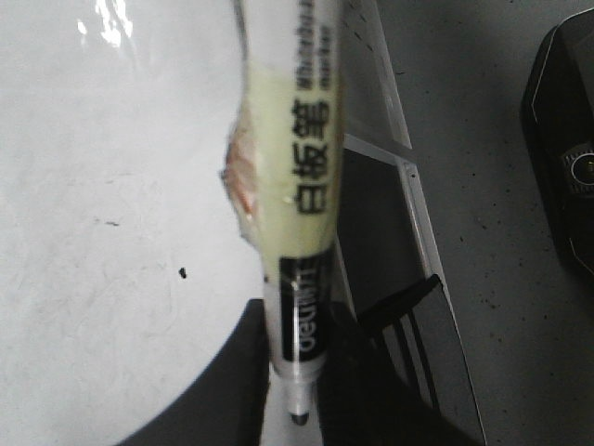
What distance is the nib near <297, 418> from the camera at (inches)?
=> Roughly 3.9in.
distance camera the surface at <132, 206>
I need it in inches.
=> Roughly 6.0in.
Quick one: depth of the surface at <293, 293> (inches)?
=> Close to 3.3in.
